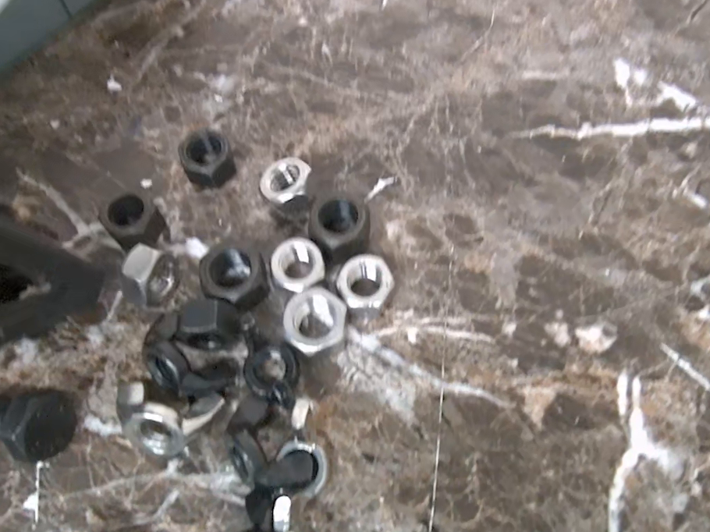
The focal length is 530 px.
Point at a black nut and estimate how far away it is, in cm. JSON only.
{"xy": [207, 163], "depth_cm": 22.0}
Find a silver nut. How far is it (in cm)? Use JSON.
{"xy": [317, 310], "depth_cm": 21.0}
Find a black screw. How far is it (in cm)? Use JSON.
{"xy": [30, 420], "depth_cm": 17.5}
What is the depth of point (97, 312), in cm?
21.0
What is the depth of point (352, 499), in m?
0.189
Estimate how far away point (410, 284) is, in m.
0.218
